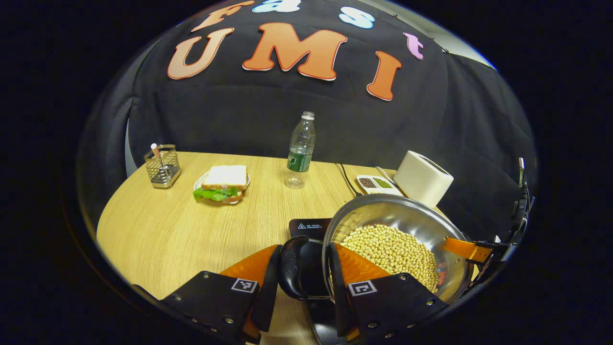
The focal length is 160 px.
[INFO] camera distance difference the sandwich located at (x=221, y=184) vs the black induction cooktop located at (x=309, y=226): 0.064 m
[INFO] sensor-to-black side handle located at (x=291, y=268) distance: 0.098 m
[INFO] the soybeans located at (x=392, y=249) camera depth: 0.203 m
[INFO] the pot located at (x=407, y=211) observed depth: 0.250 m
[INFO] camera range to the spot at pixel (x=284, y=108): 0.519 m
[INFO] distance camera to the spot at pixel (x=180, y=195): 0.285 m
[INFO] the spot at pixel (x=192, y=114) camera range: 0.468 m
